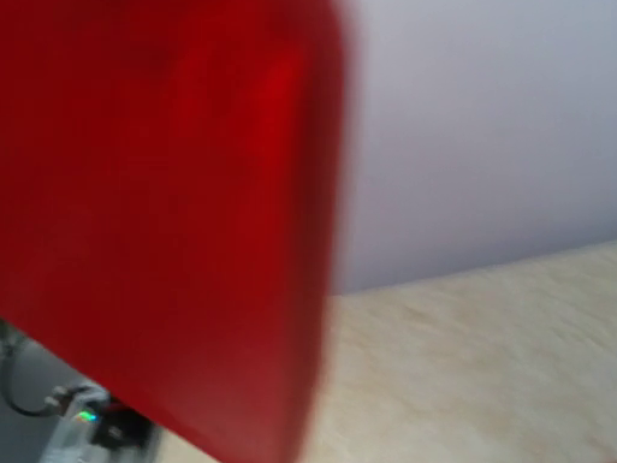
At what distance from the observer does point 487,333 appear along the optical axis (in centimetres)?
70.6

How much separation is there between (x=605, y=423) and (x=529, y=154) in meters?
0.45

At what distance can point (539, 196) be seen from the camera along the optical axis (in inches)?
34.72

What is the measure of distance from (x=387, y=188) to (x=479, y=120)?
0.16 m

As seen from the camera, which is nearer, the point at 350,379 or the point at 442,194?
the point at 350,379

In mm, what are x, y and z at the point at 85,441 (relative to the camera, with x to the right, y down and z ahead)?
(-246, 236, 638)

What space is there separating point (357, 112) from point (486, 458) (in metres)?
0.49

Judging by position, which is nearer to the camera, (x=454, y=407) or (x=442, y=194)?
(x=454, y=407)

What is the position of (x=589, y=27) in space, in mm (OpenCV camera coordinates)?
(400, -286, 802)

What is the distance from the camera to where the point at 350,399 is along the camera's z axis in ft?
2.10

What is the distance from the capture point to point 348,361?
709 millimetres

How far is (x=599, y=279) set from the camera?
2.522ft

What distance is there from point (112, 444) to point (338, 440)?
0.809 ft

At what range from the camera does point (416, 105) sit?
829 millimetres

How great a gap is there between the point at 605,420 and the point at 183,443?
0.42 m

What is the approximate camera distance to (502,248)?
2.973 feet

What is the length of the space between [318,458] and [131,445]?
20.8 cm

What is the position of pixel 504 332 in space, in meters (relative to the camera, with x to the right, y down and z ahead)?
(0.231, 0.119, 0.703)

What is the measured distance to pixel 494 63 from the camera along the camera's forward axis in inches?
32.04

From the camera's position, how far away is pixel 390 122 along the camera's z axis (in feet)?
2.74

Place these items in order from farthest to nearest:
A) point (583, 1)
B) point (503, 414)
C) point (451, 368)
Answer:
point (583, 1) > point (451, 368) > point (503, 414)

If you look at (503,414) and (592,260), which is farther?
(592,260)

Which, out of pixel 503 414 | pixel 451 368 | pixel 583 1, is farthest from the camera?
pixel 583 1
